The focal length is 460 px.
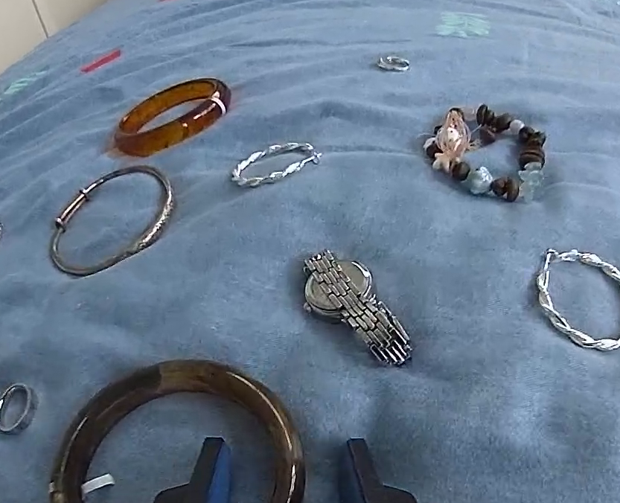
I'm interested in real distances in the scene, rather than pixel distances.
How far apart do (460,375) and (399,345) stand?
2.0 cm

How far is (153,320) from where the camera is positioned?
15.2cm

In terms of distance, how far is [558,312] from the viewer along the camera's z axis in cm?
12.8

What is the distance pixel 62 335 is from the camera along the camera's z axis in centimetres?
15.7

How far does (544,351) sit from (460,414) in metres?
0.034

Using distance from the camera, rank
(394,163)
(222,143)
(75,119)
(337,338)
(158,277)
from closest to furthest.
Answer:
1. (337,338)
2. (158,277)
3. (394,163)
4. (222,143)
5. (75,119)

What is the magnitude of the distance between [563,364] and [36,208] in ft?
0.853

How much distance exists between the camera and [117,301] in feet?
0.535

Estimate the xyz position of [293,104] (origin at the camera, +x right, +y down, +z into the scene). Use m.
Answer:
(-0.008, -0.082, 0.247)

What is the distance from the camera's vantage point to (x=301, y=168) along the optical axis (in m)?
0.200

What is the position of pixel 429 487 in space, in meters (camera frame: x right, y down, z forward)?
(0.029, 0.055, 0.097)

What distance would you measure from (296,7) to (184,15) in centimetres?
16.2

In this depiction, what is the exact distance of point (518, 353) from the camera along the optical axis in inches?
4.71

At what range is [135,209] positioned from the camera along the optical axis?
0.680 ft

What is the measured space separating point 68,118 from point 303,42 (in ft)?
0.620

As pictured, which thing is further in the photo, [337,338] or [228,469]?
[337,338]

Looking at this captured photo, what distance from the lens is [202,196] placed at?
20.3 cm

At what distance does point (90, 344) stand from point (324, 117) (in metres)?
0.157

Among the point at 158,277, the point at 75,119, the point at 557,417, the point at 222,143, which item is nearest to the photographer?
the point at 557,417

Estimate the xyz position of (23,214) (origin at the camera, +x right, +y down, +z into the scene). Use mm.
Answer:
(-162, -28, 226)

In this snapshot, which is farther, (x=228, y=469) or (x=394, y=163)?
(x=394, y=163)

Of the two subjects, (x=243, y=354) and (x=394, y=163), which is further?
(x=394, y=163)

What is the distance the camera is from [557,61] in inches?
11.26
